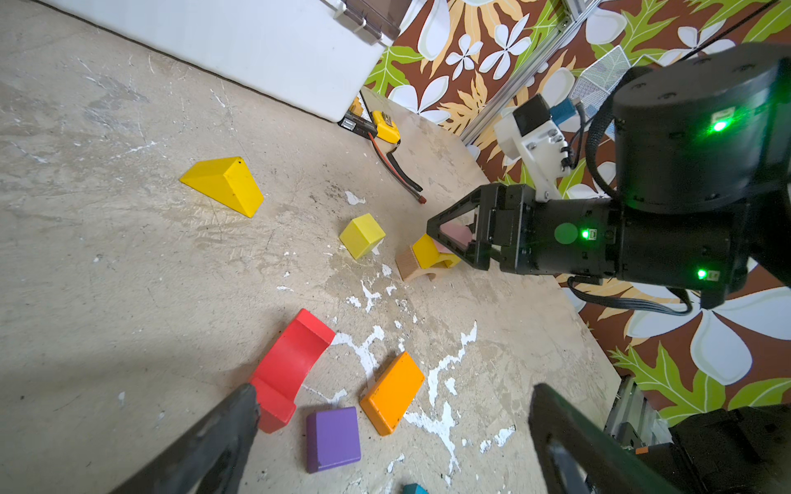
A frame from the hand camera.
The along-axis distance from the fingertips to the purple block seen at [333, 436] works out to 4.5 centimetres.
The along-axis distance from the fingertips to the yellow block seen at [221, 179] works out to 15.5 centimetres.
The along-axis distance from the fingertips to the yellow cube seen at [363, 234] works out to 19.1 centimetres.
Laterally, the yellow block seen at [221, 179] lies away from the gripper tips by 13.2 centimetres to the left.
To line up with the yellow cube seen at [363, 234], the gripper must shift left.
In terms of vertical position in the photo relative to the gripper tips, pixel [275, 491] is further down.
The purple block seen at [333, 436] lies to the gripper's left.
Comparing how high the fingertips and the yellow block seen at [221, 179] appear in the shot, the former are lower.
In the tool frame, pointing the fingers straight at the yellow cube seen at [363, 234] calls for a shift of 2.7 centimetres to the left and 2.8 centimetres down.
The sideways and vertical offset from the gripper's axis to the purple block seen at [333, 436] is 3.7 centimetres to the left and 9.3 centimetres down.
